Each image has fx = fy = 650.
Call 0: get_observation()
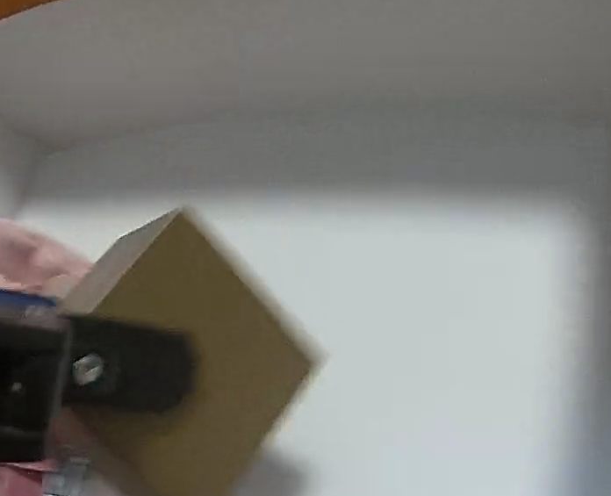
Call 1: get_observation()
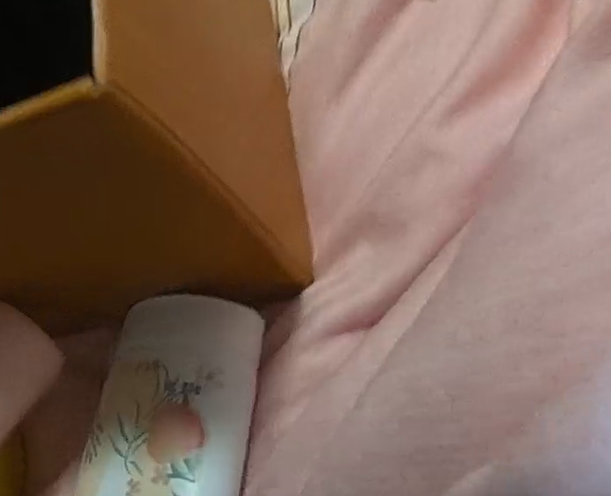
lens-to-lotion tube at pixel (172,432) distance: 0.151 m
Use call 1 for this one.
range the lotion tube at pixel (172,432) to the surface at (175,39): 0.090 m
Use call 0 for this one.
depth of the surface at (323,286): 0.266 m
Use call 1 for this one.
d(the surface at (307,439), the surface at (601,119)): 0.095 m
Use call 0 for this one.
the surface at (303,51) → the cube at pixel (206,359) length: 0.153 m
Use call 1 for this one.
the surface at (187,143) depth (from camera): 0.110 m
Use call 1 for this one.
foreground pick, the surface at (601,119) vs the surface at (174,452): the surface at (601,119)
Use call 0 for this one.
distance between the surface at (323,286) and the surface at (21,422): 0.190 m
